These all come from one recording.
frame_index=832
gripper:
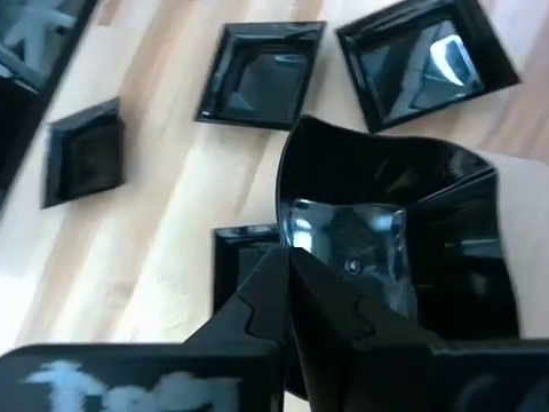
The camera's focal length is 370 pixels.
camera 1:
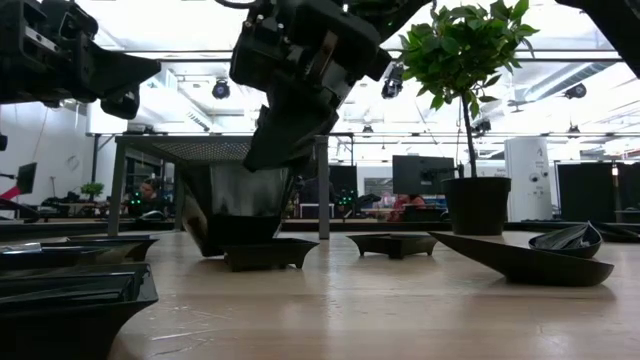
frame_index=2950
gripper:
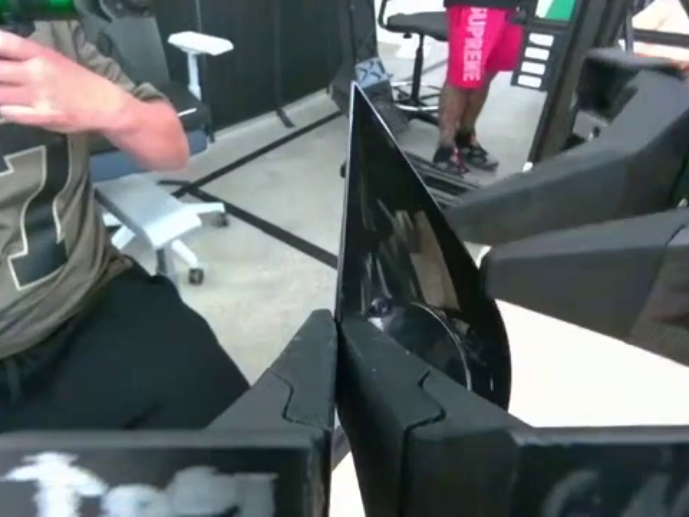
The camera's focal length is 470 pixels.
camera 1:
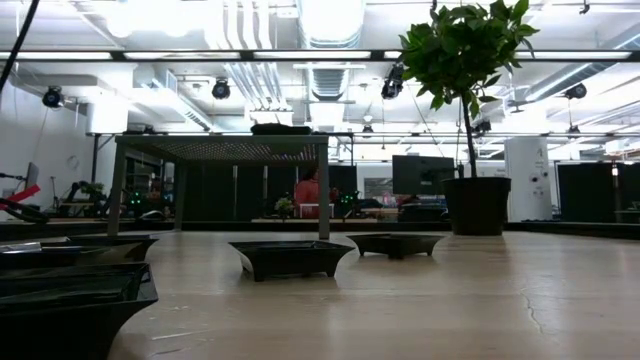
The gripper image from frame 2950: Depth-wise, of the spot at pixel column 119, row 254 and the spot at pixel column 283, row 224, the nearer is the spot at pixel column 119, row 254.
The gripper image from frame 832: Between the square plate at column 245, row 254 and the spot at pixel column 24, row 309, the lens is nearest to the square plate at column 245, row 254.
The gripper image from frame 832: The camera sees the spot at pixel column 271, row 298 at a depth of 0.074 meters.
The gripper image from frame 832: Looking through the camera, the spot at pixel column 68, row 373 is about 0.034 meters away.
